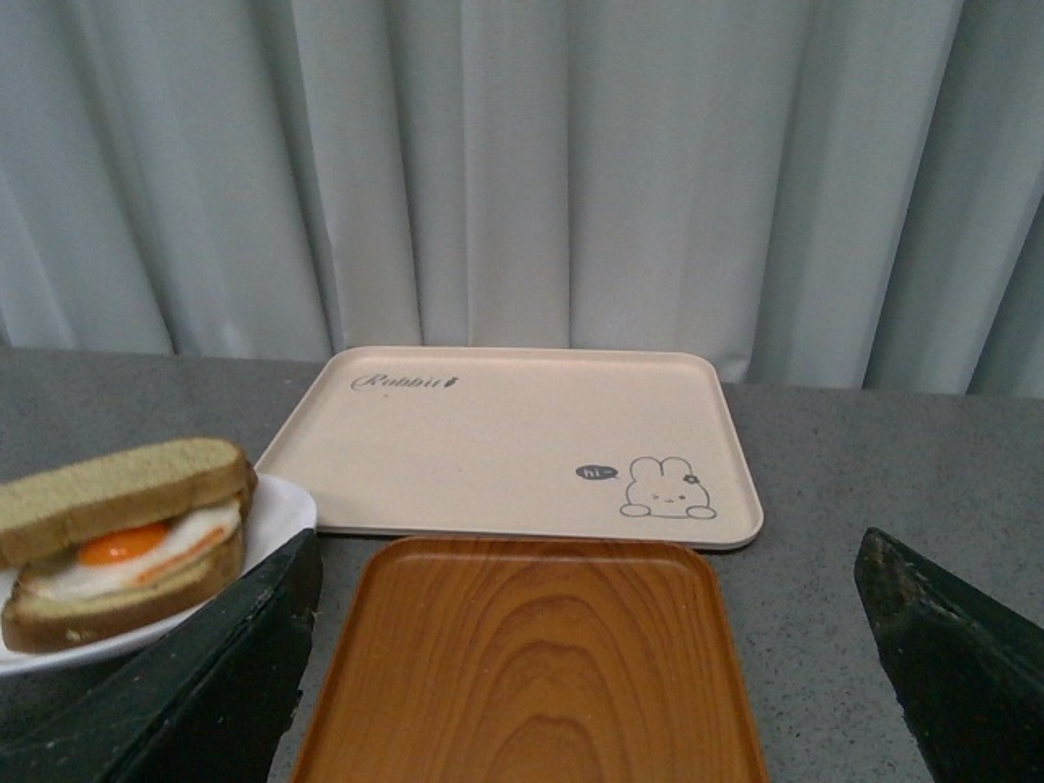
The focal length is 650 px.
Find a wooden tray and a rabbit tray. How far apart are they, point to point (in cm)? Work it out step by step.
Wooden tray: at (522, 669), depth ≈ 35.7 cm
Rabbit tray: at (504, 442), depth ≈ 54.3 cm
Gap in the image plane ≈ 11.4 cm
Depth gap = 54.3 - 35.7 = 18.6 cm
Straight-line distance = √(gap in the image plane² + depth gap²) = √(11.4² + 18.6²) = 21.8 cm
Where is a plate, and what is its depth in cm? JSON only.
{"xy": [291, 504], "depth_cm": 42.3}
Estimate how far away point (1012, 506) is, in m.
0.47
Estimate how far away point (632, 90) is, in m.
0.52
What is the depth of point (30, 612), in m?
0.32
